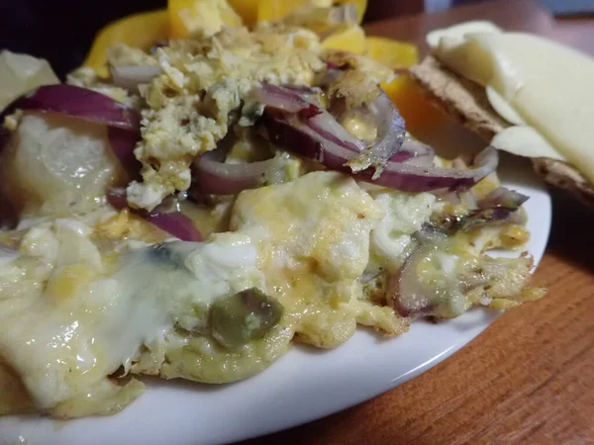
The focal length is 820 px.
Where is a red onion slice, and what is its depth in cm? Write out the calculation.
Location: (391, 170)
Edges: (264, 134), (476, 182)
Size in the image = sqrt((476 - 264)^2 + (182 - 134)^2) = 217 px
Actual size: about 6.1 cm
Depth = focal length * actual size / size in the image = 820 * 6.1 / 217 = 23.1 cm
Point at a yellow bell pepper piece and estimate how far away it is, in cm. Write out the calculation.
Location: (128, 36)
Edges: (84, 61), (168, 16)
Size in the image = sqrt((168 - 84)^2 + (61 - 16)^2) = 95 px
Actual size: about 4.1 cm
Depth = focal length * actual size / size in the image = 820 * 4.1 / 95 = 35.4 cm
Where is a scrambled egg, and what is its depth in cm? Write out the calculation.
Location: (211, 97)
Edges: (128, 188), (298, 28)
Size in the image = sqrt((298 - 128)^2 + (188 - 28)^2) = 233 px
Actual size: about 6.9 cm
Depth = focal length * actual size / size in the image = 820 * 6.9 / 233 = 24.3 cm
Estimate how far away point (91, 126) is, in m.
0.247
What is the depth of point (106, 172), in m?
0.247
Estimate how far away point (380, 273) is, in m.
0.228
